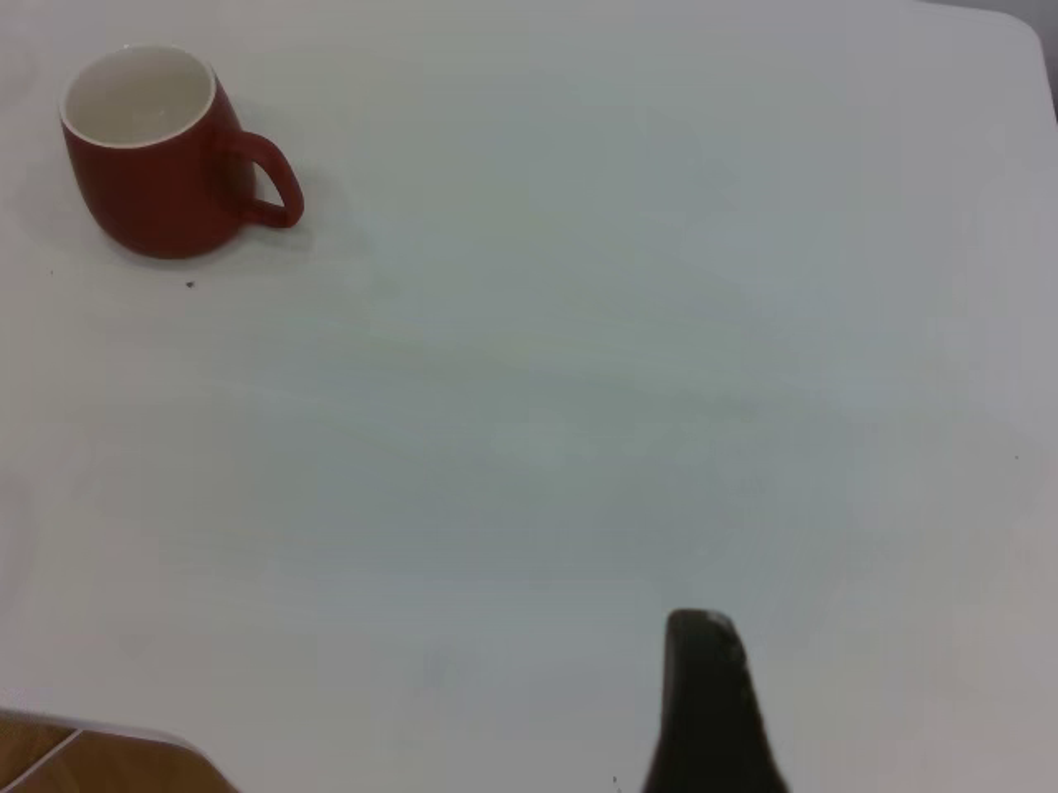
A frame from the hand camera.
> What's the actual width across the red cup @ (159, 147)? Tell me briefly.
0.088 meters or so.
> Find the depth of the handle @ (252, 147). Tell me briefly.
Its depth is about 0.540 meters.
> Looking at this photo, what's the depth of the red cup @ (159, 147)? Tell me briefly.
0.508 meters.
> distance from the handle @ (252, 147) to the red cup @ (159, 147)? Tell me briefly.
Somewhere around 0.050 meters.
